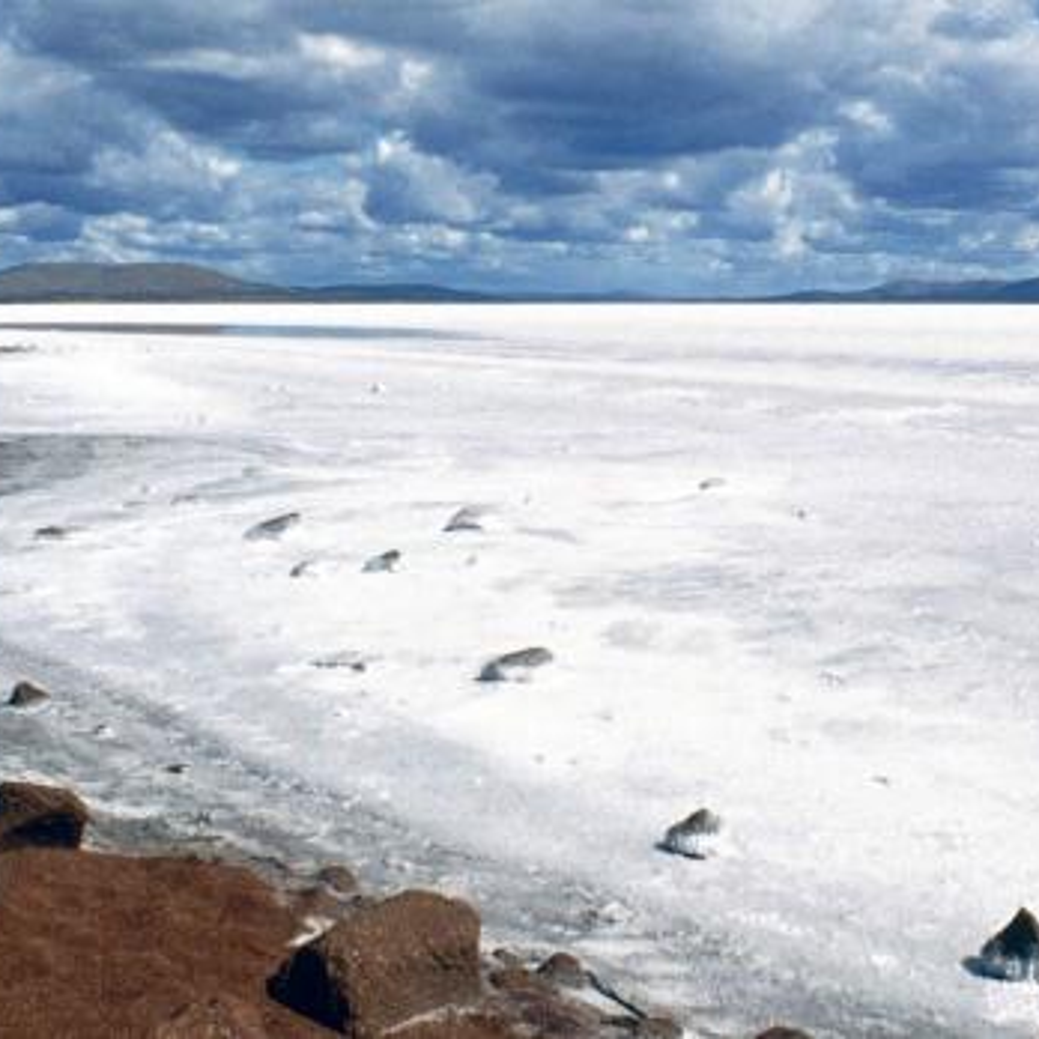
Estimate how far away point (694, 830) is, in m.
5.168
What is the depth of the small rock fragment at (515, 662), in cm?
718.4
